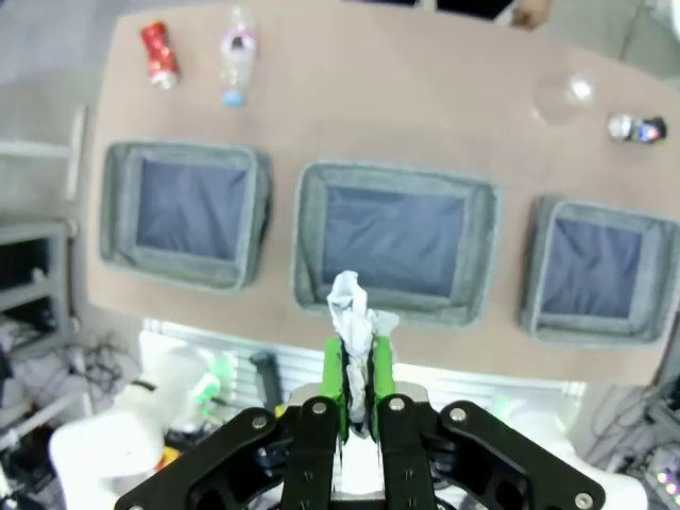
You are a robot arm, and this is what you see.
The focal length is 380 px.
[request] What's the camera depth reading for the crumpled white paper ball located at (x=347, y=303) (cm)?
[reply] ~14.4 cm
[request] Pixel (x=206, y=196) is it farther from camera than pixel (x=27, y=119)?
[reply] No
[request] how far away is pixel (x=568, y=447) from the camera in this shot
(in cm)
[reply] ~61.3 cm
